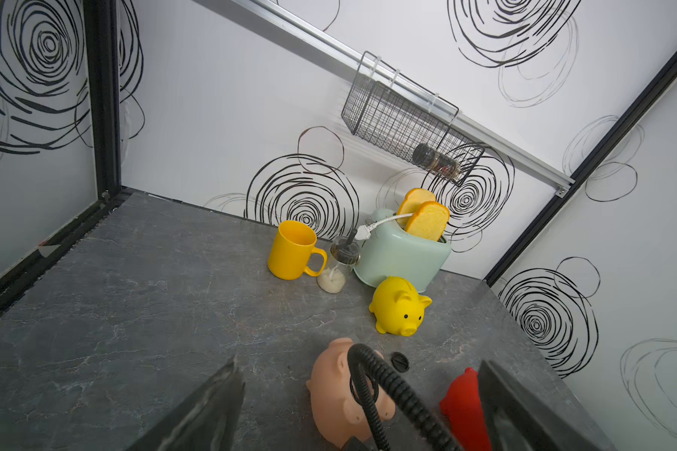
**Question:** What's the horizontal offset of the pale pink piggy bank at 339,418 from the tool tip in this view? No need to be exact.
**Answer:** Left 1 in

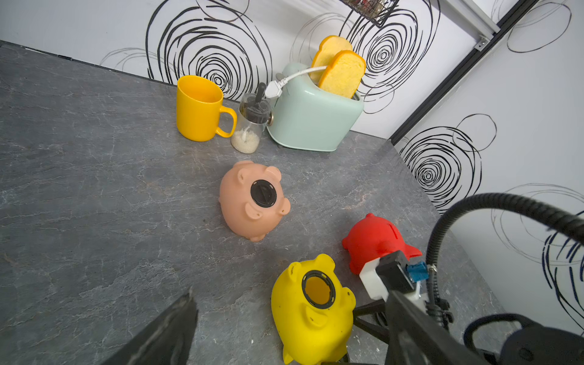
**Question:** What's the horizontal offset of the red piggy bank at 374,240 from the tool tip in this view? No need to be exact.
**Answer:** Right 6 in

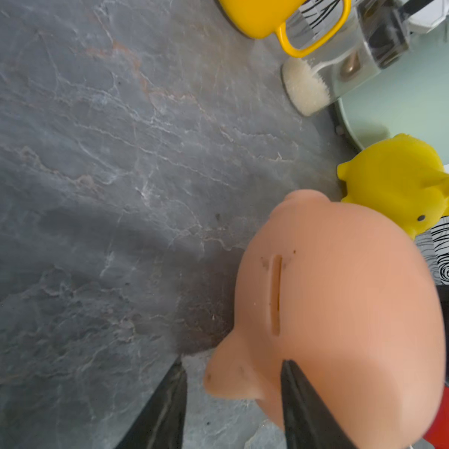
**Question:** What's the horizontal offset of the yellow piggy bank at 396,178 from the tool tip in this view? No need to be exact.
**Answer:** Right 7 in

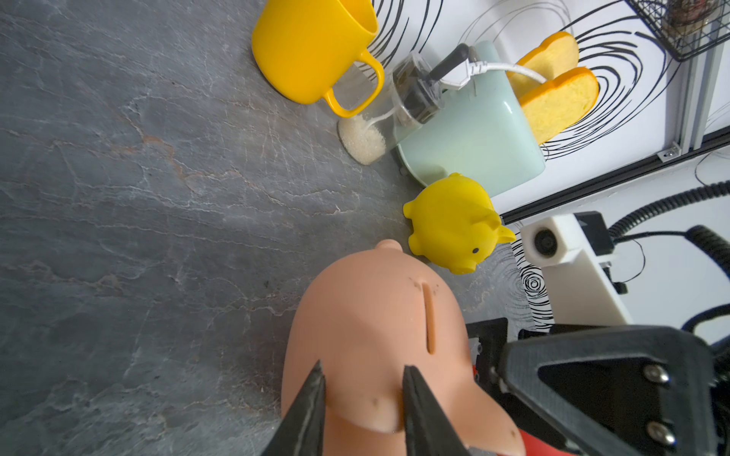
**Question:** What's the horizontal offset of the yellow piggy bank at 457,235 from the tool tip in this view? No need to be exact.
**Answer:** Right 4 in

